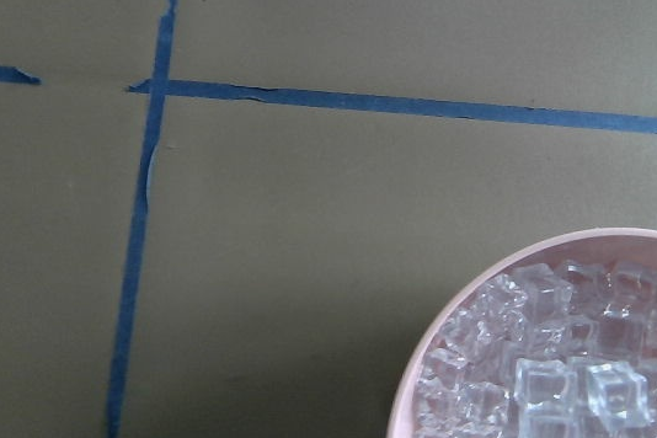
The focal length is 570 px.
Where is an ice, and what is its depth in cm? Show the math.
Location: (617, 388)
Endpoints: (614, 362), (620, 427)
Apparent size = √((620 − 614)² + (427 − 362)²) = 65 px
Physical size ≈ 3.1 cm
Distance from the camera = focal length × physical size ÷ apparent size = 570 × 3.1 ÷ 65 = 27.2 cm
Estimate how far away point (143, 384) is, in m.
0.34
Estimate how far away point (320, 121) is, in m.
0.35
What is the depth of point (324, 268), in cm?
34.5
